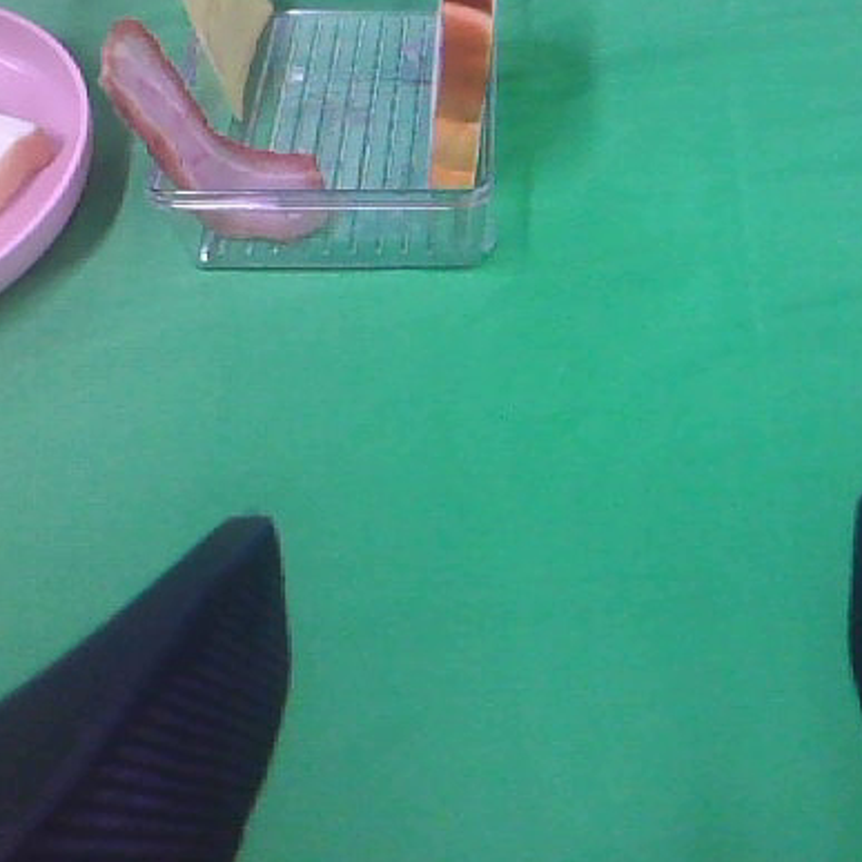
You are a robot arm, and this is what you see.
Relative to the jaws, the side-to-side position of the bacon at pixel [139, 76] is 149 mm to the left.
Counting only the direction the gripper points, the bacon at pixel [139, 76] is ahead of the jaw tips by 326 mm.
